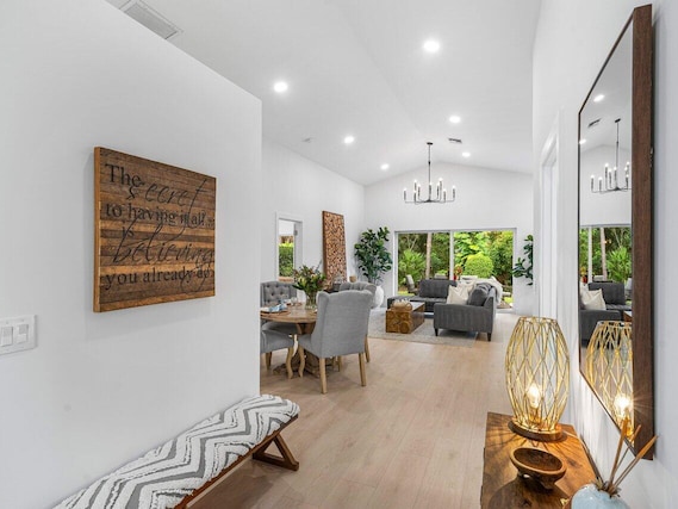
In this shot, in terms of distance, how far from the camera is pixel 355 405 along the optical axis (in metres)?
3.56

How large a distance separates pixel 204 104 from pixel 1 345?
1494 mm

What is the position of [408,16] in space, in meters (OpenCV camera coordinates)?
(0.60, -2.08, 3.50)

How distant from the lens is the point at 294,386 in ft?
13.2

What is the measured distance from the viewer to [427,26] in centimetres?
360

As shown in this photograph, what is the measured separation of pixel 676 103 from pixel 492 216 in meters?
8.94

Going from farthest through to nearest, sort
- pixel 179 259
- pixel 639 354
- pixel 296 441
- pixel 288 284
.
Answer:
pixel 288 284
pixel 296 441
pixel 179 259
pixel 639 354

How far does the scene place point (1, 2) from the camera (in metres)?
1.33

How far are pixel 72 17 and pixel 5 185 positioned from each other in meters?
0.73

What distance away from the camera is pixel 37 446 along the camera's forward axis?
1429 millimetres

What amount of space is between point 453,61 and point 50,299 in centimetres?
413

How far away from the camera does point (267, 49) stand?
4.02 meters

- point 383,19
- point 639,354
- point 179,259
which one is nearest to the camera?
point 639,354

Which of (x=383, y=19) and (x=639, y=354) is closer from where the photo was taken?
(x=639, y=354)

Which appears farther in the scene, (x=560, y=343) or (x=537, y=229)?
(x=537, y=229)

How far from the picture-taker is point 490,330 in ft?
20.3

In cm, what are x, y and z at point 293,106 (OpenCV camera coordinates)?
(-62, -200, 540)

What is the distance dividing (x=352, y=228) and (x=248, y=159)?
23.3 feet

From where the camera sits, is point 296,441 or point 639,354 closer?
point 639,354

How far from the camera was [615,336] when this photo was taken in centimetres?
108

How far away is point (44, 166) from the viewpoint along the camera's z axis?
1437 millimetres

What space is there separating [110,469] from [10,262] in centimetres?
98

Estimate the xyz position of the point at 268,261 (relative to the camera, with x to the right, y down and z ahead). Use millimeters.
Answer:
(-1126, 114, 6344)
